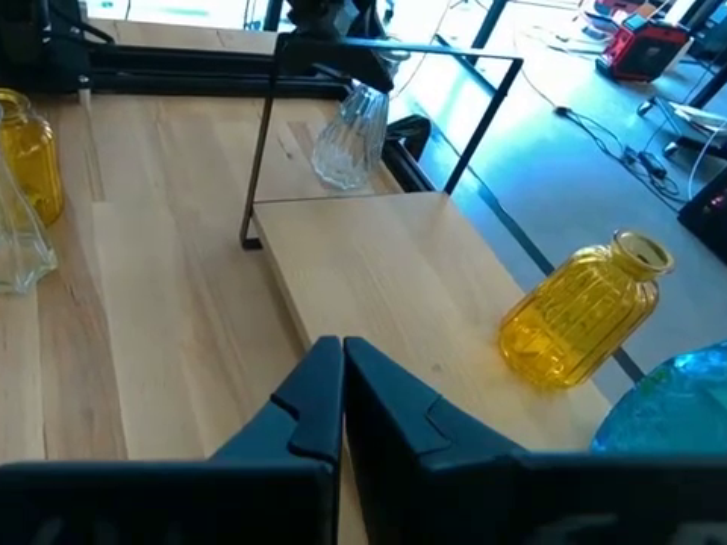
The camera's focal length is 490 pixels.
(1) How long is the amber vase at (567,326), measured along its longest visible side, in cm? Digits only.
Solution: 11.6
